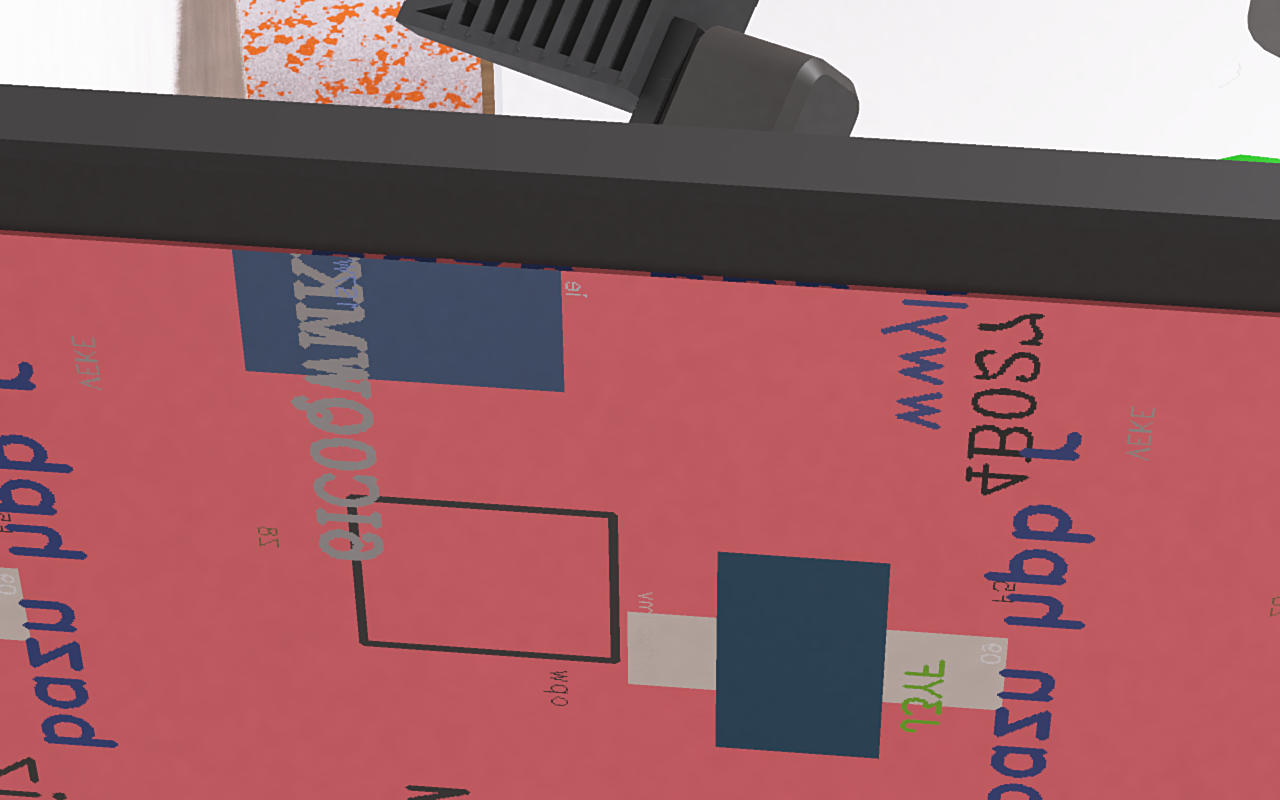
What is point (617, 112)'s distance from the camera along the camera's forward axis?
1.01 metres

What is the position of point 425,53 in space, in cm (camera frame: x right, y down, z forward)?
(-11.9, -19.2, 232.3)

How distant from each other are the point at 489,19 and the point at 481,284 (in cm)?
49.8

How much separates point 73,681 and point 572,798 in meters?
0.04

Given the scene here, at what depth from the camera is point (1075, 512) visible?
33.7 cm

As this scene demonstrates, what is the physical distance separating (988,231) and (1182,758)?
0.216 feet

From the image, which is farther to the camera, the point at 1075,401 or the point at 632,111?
the point at 632,111

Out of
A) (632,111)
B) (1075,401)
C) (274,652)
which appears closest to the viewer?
(1075,401)

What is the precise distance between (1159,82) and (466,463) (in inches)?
27.52

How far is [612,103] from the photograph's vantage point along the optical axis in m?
0.82

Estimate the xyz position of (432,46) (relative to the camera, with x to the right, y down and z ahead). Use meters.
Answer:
(-0.115, -0.196, 2.326)

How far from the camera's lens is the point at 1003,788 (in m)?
0.36

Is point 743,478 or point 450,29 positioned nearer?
point 743,478

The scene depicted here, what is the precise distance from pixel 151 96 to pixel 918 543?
0.238 feet

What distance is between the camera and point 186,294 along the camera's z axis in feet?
1.08

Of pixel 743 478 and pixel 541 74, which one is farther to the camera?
pixel 541 74

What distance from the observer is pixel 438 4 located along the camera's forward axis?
2.708 ft

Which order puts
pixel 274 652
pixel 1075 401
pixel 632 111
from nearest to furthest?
pixel 1075 401
pixel 274 652
pixel 632 111

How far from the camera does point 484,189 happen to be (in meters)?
0.32

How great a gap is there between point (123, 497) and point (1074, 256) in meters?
0.08

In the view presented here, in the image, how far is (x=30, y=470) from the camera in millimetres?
346

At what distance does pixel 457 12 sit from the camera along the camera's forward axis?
32.34 inches

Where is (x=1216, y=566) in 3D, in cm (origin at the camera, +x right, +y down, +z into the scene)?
(4.7, 1.4, 34.0)
